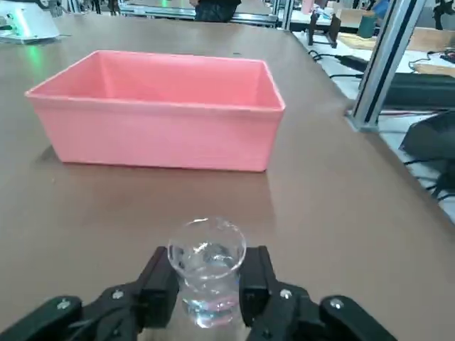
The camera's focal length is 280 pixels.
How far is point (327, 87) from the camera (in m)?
0.759
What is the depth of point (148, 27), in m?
1.310
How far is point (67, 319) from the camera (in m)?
0.090
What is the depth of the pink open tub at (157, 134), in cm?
34.2
